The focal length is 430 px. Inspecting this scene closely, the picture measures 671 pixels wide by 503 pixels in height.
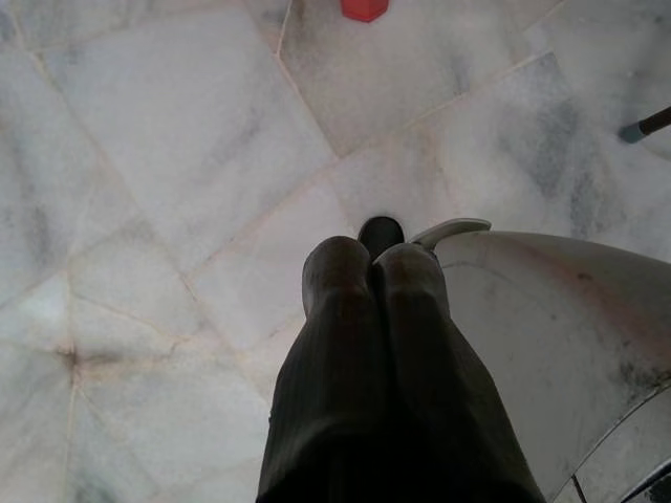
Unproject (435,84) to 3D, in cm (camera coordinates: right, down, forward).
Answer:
(13.4, -23.0, 59.0)

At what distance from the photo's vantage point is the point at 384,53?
585 mm

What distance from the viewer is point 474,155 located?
60.2 cm

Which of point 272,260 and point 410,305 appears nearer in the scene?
point 410,305

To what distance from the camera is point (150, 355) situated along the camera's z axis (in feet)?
2.11

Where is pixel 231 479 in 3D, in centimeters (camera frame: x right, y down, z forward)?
(-16.9, 36.1, 66.7)

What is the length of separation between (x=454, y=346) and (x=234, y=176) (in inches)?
22.87

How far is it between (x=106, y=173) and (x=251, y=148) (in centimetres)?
21.3

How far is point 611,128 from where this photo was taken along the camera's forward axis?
0.60m

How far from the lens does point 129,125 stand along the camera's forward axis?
1.970ft

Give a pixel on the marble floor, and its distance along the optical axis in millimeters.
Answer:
(158, 211), 616 millimeters

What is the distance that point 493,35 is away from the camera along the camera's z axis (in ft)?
1.91

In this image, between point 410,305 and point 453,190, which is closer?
point 410,305

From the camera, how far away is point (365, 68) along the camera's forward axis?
587 millimetres

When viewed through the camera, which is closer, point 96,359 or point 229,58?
point 229,58

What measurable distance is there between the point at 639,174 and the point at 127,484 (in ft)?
2.97

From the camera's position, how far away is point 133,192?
613 millimetres

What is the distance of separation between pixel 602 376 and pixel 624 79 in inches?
25.26
